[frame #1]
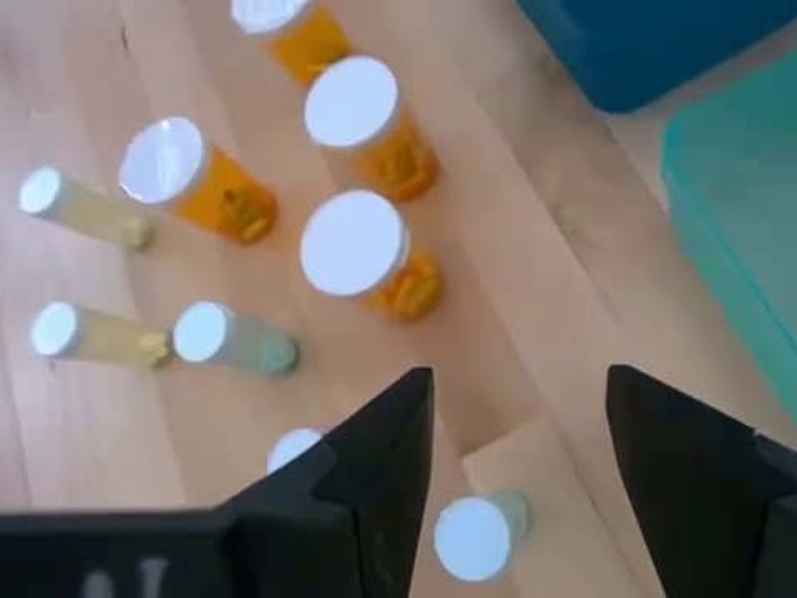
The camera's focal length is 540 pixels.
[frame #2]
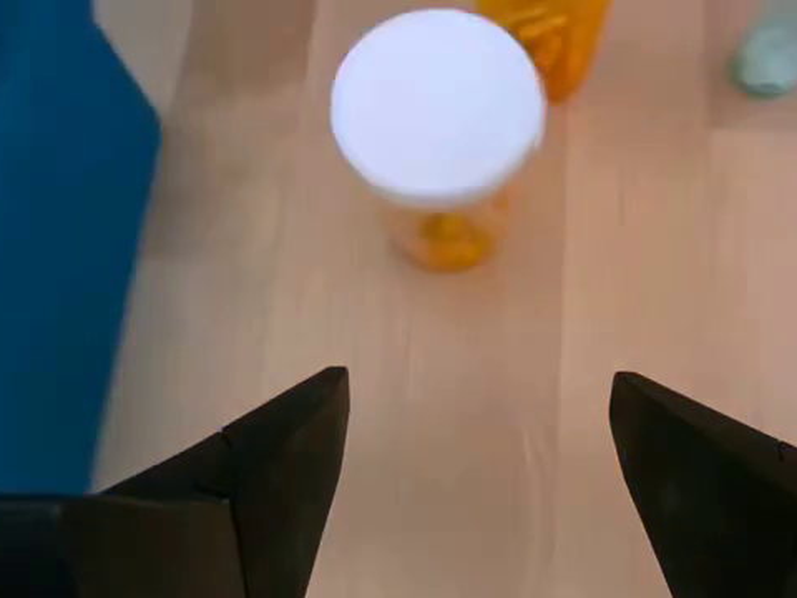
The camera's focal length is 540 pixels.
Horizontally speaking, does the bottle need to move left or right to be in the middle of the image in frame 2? left
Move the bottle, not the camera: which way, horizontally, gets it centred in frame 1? right
